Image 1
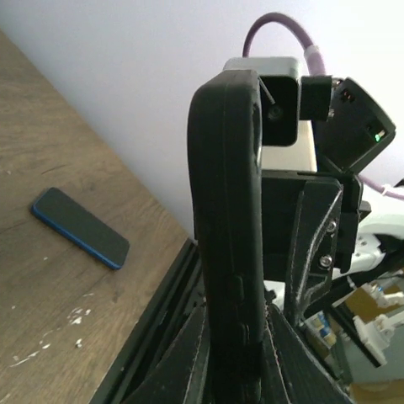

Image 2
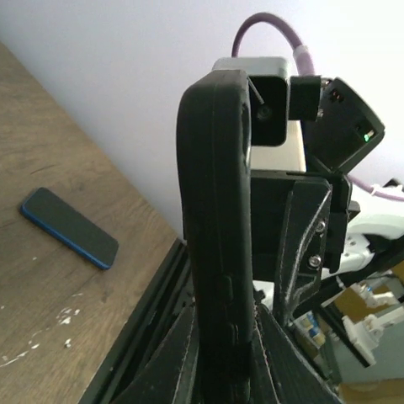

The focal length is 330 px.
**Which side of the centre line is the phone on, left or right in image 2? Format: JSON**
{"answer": "left"}

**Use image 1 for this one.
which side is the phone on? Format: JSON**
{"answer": "left"}

